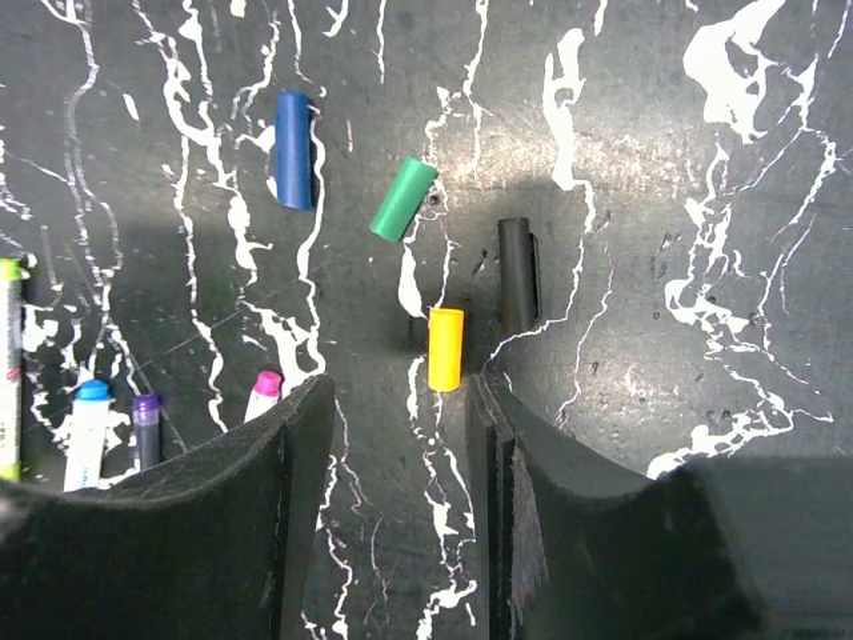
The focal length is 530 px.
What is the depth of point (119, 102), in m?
0.208
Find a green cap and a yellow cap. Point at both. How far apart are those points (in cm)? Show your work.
Green cap: pixel (416, 176), depth ≈ 18.4 cm
Yellow cap: pixel (445, 320), depth ≈ 19.4 cm
Difference in the image plane ≈ 5.2 cm
Depth difference = 19.4 - 18.4 = 1.0 cm
Distance = sqrt(difference in the image plane^2 + depth difference^2) = sqrt(5.2^2 + 1.0^2) = 5.3 cm
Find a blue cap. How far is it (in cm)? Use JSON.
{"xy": [93, 390], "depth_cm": 23.0}
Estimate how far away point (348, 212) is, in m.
0.202
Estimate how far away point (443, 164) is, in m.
0.192
